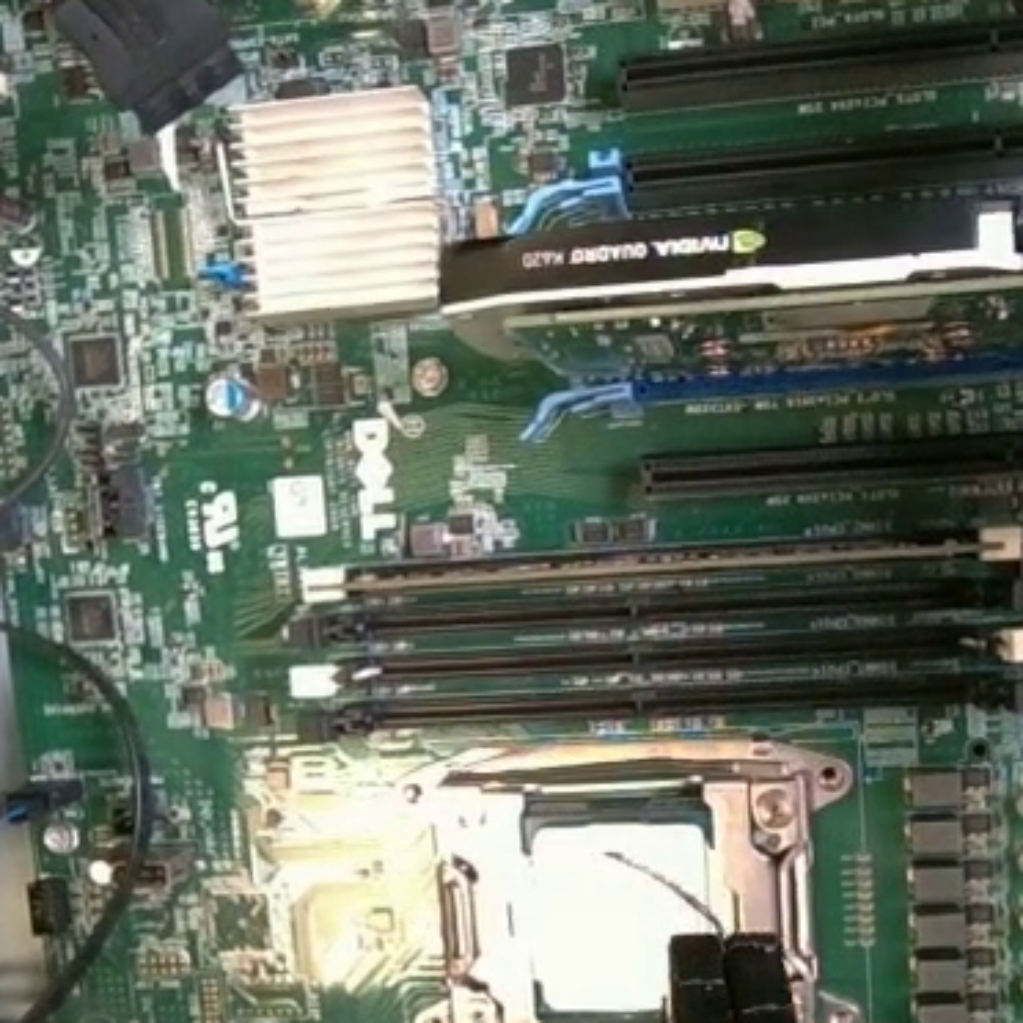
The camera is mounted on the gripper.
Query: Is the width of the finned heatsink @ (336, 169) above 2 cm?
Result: Yes
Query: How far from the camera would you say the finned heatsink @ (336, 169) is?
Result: Approximately 22.9 cm
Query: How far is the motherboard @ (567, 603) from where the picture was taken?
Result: Approximately 23.9 cm
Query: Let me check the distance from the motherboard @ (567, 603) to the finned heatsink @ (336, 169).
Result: Approximately 10.5 cm
